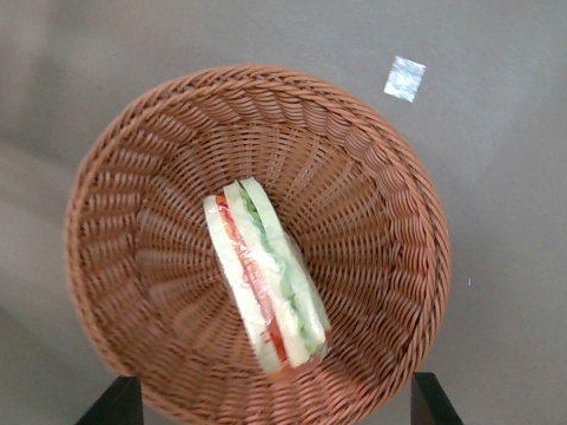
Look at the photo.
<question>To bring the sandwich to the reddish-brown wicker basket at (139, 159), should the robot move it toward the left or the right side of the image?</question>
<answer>left</answer>
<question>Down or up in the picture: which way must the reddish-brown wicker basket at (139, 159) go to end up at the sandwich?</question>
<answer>down</answer>
